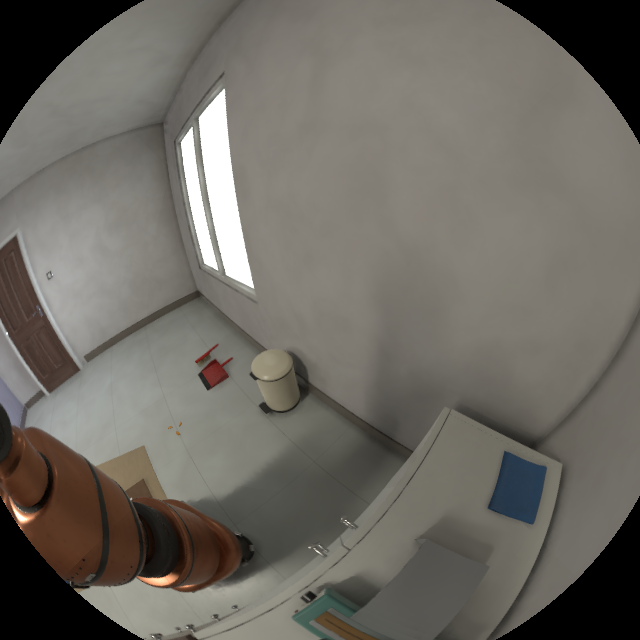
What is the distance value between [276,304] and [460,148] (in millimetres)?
1126

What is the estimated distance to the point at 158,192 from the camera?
1.891 m

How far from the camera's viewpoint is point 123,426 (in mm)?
1150

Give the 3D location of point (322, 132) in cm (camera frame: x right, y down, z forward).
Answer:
(0.8, -59.0, 51.7)

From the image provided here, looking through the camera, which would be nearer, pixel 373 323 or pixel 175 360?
pixel 373 323

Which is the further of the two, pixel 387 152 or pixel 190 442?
pixel 190 442

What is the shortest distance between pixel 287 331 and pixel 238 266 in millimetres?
717

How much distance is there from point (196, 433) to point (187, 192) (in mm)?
2267

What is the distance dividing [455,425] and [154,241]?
127.03 inches

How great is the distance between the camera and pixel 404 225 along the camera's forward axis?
521 millimetres

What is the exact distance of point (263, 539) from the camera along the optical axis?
68.1cm

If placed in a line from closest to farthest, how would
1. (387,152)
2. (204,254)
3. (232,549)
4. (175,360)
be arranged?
1. (387,152)
2. (232,549)
3. (175,360)
4. (204,254)

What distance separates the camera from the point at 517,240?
32.3cm

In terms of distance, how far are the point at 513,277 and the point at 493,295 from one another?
0.239 ft

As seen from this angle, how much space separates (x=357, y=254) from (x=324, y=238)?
14.7cm

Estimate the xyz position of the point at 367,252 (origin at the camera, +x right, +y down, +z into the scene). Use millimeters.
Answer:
(148, -210, 652)

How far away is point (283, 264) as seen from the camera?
100.7cm

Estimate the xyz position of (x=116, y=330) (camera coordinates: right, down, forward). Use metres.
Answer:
(-2.735, 0.141, 2.060)

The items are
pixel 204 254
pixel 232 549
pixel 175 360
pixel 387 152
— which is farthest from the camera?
pixel 204 254

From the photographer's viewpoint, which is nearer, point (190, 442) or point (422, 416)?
point (422, 416)

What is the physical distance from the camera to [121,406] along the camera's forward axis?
131.0 centimetres

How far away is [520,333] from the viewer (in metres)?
0.397

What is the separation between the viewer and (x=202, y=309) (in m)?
2.585
